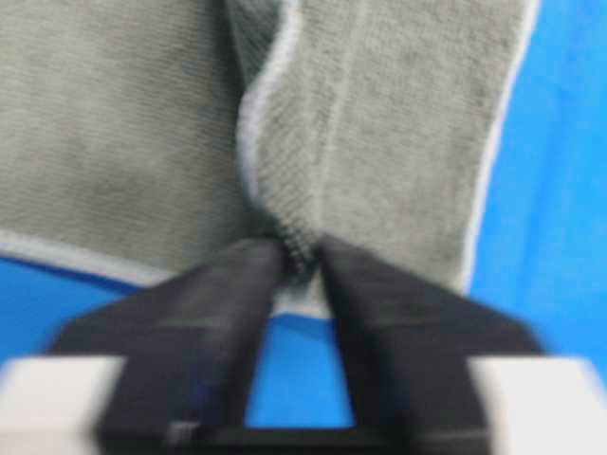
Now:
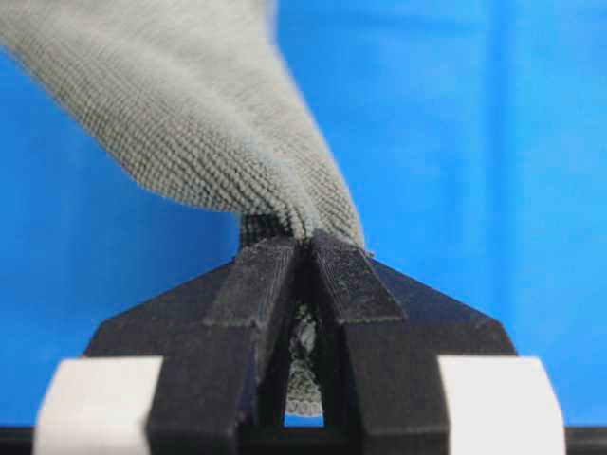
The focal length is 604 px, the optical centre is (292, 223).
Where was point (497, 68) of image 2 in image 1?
out of view
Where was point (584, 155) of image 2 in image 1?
out of view
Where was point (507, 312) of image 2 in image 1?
[550, 189]
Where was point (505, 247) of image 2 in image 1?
[574, 77]
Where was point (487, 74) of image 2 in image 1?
out of view
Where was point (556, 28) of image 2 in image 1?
out of view
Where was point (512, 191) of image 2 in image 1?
out of view
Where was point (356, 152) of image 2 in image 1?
out of view
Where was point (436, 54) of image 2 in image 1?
out of view
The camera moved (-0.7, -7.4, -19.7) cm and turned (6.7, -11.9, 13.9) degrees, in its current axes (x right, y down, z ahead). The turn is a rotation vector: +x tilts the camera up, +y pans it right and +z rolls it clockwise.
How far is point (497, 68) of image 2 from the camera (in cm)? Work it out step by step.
Same point in image 1: out of view, so can't triangulate
Depth by eye ~ 41.5 cm
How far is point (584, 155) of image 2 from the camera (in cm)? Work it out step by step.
Same point in image 1: out of view, so can't triangulate
Depth by eye ~ 40.5 cm
